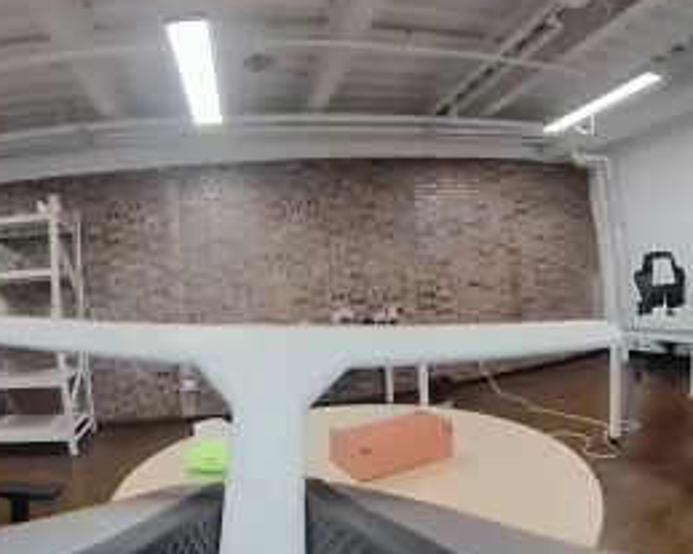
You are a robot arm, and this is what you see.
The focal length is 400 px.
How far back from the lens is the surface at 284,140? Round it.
3.5 m
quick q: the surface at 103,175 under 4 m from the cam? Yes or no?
yes
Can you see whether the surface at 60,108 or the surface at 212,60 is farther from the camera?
the surface at 60,108
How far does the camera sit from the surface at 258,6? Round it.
2.2 m
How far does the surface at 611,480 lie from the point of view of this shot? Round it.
1.9 m
